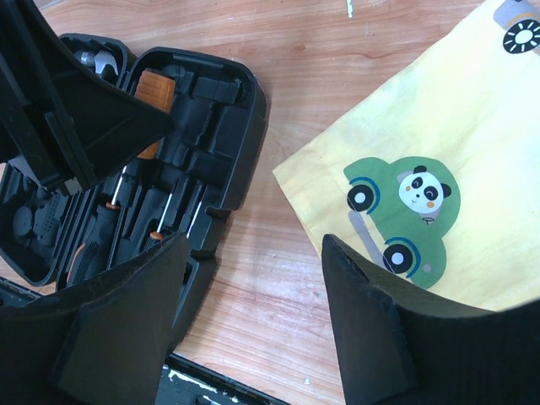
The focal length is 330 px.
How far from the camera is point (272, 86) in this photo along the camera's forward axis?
26.4 cm

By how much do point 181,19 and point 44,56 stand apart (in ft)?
0.646

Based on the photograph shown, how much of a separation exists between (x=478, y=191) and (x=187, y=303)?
7.95 inches

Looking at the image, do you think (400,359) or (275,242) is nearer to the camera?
(400,359)

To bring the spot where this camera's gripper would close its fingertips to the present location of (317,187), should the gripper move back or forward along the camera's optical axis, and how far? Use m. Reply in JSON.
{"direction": "forward", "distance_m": 0.067}

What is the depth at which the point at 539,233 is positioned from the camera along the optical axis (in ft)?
0.553

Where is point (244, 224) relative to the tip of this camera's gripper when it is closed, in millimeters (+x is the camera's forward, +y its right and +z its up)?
(109, -12, 0)

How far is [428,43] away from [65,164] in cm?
23.5

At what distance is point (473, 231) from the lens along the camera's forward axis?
182 mm

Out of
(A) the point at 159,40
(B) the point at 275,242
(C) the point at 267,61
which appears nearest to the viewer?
(B) the point at 275,242

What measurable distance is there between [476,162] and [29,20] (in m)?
0.238

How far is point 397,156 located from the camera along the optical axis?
0.205 meters

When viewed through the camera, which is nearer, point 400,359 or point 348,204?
point 400,359

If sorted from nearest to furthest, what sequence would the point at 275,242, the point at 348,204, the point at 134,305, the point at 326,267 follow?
the point at 134,305, the point at 326,267, the point at 348,204, the point at 275,242

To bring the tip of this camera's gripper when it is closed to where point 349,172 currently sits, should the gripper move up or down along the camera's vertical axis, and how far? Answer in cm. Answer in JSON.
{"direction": "up", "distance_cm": 3.8}

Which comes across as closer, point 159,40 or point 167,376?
point 167,376

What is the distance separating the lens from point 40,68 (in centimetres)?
15.2

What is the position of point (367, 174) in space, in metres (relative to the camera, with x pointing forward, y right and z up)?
(0.210, 0.064, 0.017)

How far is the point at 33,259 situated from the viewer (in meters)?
0.355

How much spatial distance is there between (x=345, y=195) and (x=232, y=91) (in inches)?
5.12

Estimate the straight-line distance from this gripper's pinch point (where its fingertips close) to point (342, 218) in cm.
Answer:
8.5

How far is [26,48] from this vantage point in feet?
0.482

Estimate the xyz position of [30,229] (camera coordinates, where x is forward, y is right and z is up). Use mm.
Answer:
(358, -261, -32)

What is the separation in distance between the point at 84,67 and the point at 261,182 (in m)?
0.137

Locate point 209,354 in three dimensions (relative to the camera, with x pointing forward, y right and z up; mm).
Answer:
(257, -46, -122)

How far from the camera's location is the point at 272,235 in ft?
0.807

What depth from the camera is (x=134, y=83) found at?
29.7 cm
